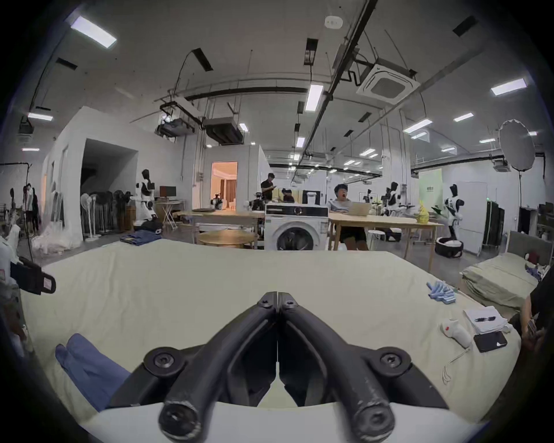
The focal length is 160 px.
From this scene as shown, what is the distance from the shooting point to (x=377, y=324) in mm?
338

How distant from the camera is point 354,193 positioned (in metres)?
7.42

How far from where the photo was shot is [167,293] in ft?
1.42

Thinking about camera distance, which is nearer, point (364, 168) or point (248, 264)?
point (248, 264)

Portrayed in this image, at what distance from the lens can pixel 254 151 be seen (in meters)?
6.14

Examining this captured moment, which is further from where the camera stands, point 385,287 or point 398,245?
point 398,245

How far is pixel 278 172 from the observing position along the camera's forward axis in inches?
324.70

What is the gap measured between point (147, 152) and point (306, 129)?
766.5 centimetres

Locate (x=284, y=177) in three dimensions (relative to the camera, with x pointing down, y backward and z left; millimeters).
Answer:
(-2283, -8243, -397)

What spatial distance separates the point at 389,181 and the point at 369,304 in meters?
6.74

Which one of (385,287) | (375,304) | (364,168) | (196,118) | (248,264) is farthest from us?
(364,168)

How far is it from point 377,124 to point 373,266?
732.2 centimetres

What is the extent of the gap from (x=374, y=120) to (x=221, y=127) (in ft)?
22.57

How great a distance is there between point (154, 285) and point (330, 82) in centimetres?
494.2

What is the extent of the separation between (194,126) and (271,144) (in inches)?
167.71

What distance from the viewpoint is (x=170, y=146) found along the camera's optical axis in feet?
15.87

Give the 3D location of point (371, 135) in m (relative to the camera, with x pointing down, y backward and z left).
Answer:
(-4.015, -6.154, -4.392)

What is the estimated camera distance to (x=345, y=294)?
0.51 metres

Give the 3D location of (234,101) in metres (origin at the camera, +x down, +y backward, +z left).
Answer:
(-5.082, -5.566, 1.804)

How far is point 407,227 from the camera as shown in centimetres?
142.5

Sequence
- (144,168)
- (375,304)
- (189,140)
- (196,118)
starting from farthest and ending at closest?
1. (189,140)
2. (196,118)
3. (144,168)
4. (375,304)

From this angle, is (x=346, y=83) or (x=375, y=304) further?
(x=346, y=83)

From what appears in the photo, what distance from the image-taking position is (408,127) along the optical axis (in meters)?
3.45
